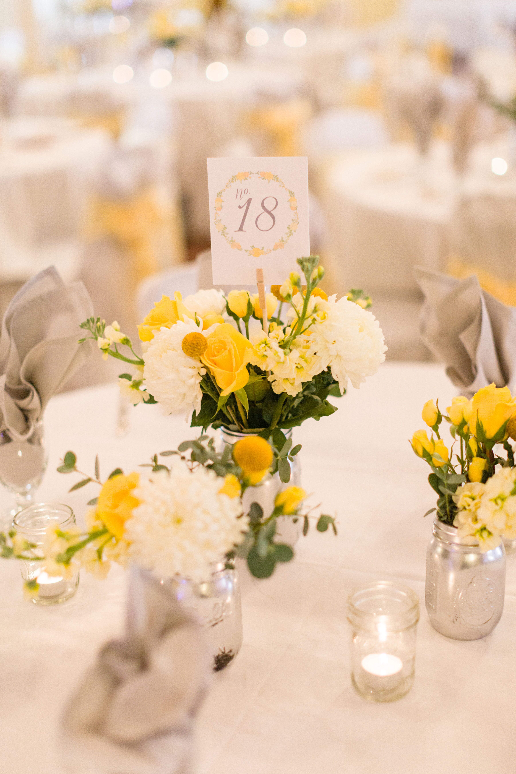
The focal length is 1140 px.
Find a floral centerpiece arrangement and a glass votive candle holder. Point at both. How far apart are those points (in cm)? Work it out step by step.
Floral centerpiece arrangement: at (246, 360), depth ≈ 111.2 cm
Glass votive candle holder: at (383, 639), depth ≈ 108.5 cm
Difference across the image ≈ 29.7 cm
Depth difference = 111.2 - 108.5 = 2.7 cm
Distance = sqrt(difference across the image^2 + depth difference^2) = sqrt(29.7^2 + 2.7^2) = 29.8 cm
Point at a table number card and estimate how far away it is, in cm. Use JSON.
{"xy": [257, 218], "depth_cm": 118.8}
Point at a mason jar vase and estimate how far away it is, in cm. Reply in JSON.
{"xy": [463, 585], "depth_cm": 113.5}
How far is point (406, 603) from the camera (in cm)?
107.4
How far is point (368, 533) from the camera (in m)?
1.392
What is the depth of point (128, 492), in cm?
103.8
